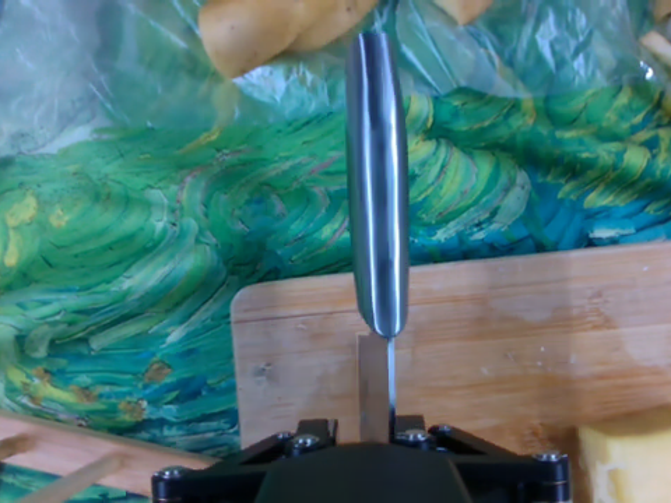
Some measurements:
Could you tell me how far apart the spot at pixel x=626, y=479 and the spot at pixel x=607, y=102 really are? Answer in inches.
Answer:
7.0 inches
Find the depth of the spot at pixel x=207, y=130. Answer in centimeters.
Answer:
32.4 centimeters
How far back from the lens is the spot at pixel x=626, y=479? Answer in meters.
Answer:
0.272 meters
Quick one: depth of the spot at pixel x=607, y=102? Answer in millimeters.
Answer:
307 millimeters
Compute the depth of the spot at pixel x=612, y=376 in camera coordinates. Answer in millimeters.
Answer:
291 millimeters
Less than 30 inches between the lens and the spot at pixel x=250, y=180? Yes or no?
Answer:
Yes
